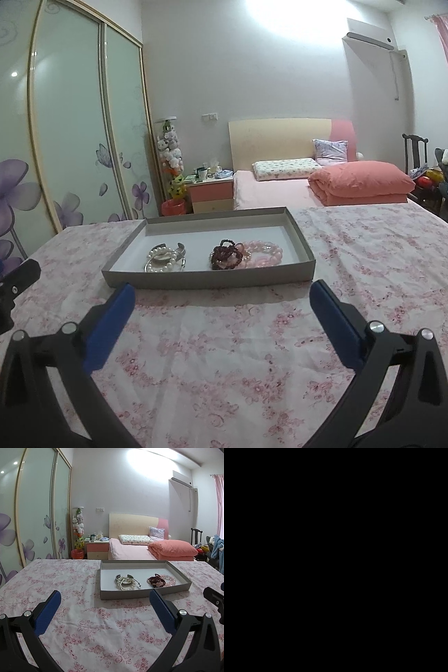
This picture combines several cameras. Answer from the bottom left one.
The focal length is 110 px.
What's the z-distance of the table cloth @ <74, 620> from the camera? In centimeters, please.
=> 21 cm.
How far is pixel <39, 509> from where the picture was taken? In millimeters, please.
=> 957 mm.
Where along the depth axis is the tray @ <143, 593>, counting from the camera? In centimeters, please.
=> 28 cm.
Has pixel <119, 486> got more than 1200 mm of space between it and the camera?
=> Yes.
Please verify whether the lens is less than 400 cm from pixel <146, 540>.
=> Yes.
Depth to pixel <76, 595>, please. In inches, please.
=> 11 in.
